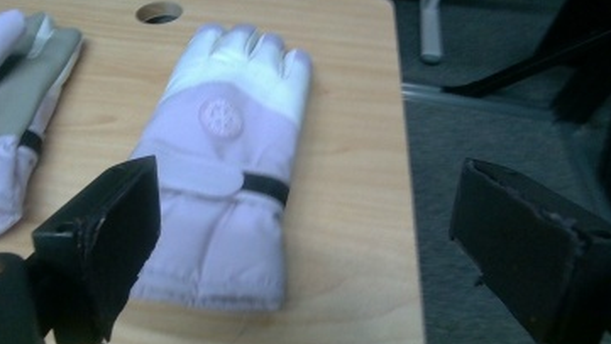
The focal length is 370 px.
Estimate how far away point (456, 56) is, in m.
1.396
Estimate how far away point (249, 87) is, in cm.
26.2
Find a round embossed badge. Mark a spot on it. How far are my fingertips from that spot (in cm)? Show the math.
Where the fingertips would meet: pixel (297, 182), depth: about 11.2 cm
Round embossed badge: pixel (220, 116), depth: about 23.8 cm
Ahead = object depth - fingertip depth = 23.8 - 11.2 = 12.6 cm
Right of the fingertips: about -4.0 cm
Down from the fingertips: about -3.5 cm
Straight-line distance = sqrt(ahead^2 + right^2 + down^2) = sqrt(12.6^2 + (-4.0)^2 + (-3.5)^2) = 13.7 cm
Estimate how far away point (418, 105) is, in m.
1.215
